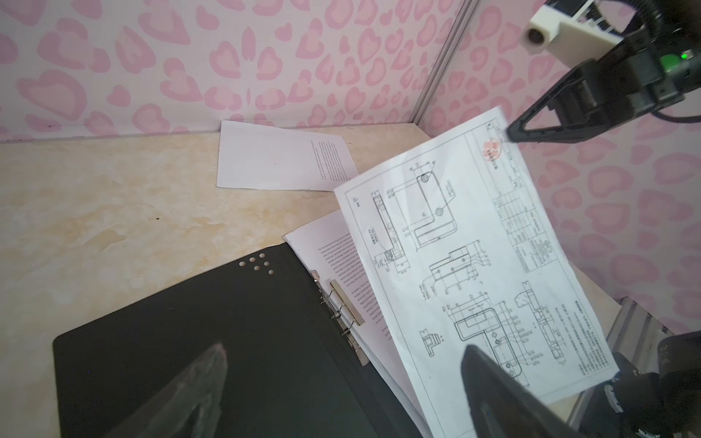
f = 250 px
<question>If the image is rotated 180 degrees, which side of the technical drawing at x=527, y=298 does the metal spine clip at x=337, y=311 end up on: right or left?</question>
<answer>right</answer>
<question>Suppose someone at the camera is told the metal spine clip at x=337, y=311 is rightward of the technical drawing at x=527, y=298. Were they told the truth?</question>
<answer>no</answer>
